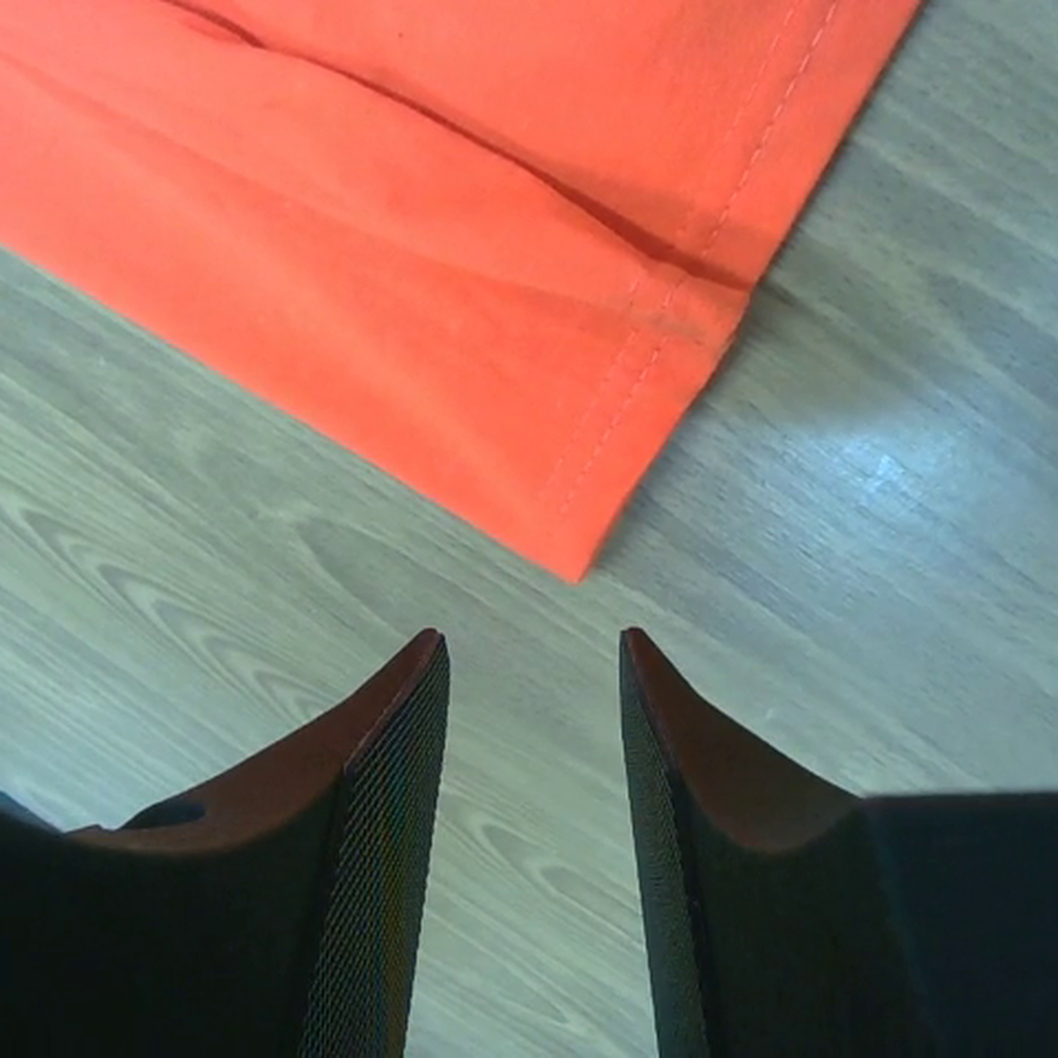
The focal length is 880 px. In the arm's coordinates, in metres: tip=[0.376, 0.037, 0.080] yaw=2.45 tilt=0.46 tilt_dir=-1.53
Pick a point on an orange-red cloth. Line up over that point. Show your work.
Orange-red cloth: at (472, 232)
Where the gripper would land: (618, 498)
Offset right in the image ≈ -0.032 m
Offset up in the image ≈ 0.056 m
Image right, in the arm's axes = (cos(yaw), sin(yaw)) = (cos(2.45), sin(2.45)) = (-0.770, 0.638)
Image up, in the arm's axes = (-sin(yaw), cos(yaw)) = (-0.638, -0.770)
Move = offset right · image right + offset up · image up = -0.032 · (-0.770, 0.638) + 0.056 · (-0.638, -0.770) = (-0.011, -0.064) m
Goal = tip + move = (0.376, 0.037) + (-0.011, -0.064) = (0.365, -0.027) m
Length of the move = √((-0.011)² + (-0.064)²) = 0.065 m
Already lined up (within 0.02 m)? 0.065 ≥ 0.02, so no
